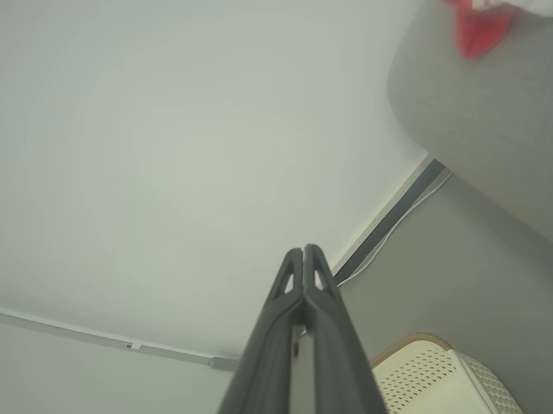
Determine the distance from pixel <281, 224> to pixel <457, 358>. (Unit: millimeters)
509 millimetres

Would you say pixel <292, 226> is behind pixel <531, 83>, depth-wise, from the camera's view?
yes

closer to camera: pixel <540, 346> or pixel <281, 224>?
pixel <540, 346>

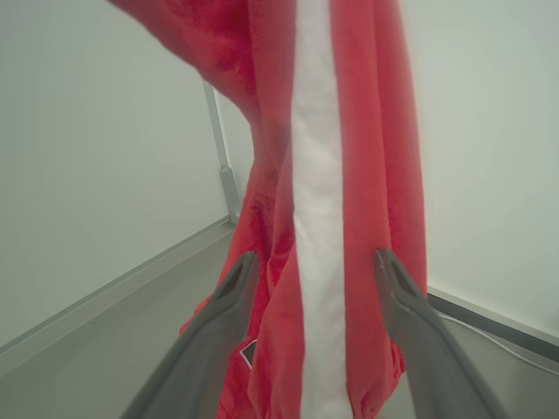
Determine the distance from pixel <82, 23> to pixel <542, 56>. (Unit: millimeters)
787 millimetres

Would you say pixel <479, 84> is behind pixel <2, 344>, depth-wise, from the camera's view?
no

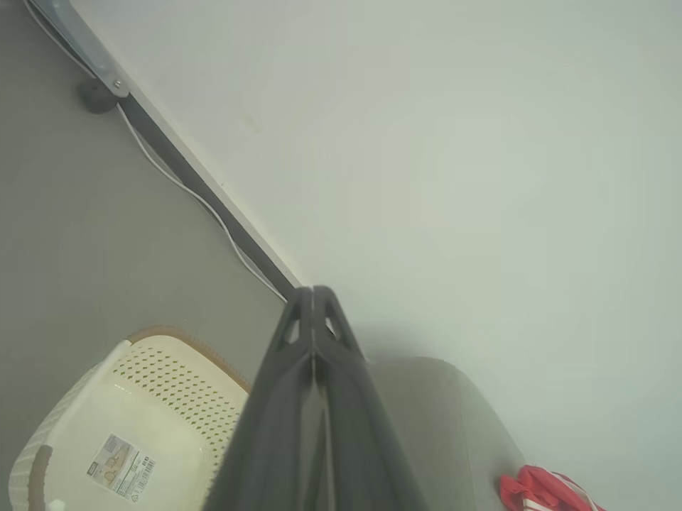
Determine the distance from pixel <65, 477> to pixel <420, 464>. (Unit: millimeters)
505 millimetres

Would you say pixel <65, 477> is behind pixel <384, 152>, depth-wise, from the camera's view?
no

